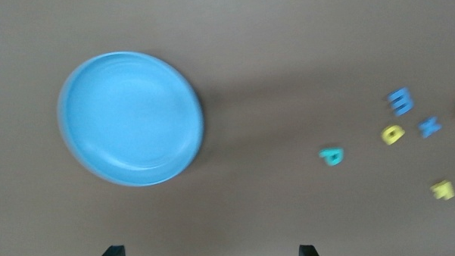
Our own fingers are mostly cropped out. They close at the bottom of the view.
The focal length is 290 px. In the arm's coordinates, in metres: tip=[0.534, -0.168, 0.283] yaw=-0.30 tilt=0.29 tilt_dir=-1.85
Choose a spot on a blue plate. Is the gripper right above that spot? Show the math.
Blue plate: at (131, 114)
Going straight down, the gripper lands at: (222, 110)
Offset right in the image ≈ -0.133 m
Offset up in the image ≈ -0.001 m
Image right, in the arm's axes = (cos(yaw), sin(yaw)) = (cos(-0.30), sin(-0.30)) = (0.955, -0.296)
Image up, in the arm's axes = (-sin(yaw), cos(yaw)) = (0.296, 0.955)
Move = offset right * image right + offset up * image up = -0.133 * (0.955, -0.296) + (-0.001) * (0.296, 0.955) = (-0.127, 0.038) m
Goal = tip + move = (0.534, -0.168) + (-0.127, 0.038) = (0.407, -0.130) m
Length of the move = sqrt((-0.127)^2 + 0.038^2) = 0.133 m
Lined up (within 0.02 m)? 0.133 >= 0.02, so no
